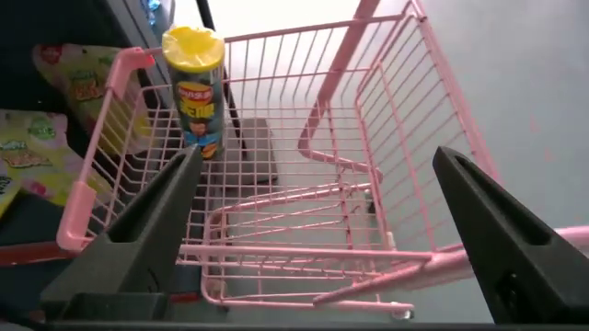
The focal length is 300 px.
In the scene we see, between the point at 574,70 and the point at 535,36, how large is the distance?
29.5 centimetres

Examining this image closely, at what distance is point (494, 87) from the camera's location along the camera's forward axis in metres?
1.56

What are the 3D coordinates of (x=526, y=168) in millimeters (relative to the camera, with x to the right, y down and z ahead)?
(1012, 6, 1323)

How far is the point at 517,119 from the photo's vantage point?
1.46 meters

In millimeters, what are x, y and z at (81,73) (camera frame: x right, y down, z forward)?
(-363, -161, 516)

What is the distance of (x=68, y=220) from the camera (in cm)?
32.1

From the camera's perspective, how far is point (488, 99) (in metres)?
1.52

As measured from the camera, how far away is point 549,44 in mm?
1738

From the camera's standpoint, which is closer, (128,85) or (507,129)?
(128,85)

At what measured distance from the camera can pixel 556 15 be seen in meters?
1.88

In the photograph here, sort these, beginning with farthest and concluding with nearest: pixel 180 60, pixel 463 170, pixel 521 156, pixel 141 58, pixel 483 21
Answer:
pixel 483 21, pixel 521 156, pixel 141 58, pixel 180 60, pixel 463 170

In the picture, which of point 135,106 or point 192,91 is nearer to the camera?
point 192,91

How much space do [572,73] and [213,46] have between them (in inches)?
81.00

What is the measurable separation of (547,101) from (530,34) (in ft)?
1.75

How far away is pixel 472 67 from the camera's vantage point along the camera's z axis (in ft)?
5.34

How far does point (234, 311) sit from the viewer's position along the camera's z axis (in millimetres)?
933

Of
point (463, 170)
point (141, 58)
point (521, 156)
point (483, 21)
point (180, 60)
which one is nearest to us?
point (463, 170)

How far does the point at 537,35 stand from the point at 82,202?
2336 millimetres

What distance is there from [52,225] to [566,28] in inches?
102.06

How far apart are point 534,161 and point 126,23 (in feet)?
5.24

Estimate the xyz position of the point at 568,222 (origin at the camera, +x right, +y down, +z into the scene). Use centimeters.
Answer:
(106.5, 21.6, 118.7)

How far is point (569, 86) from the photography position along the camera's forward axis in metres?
1.58
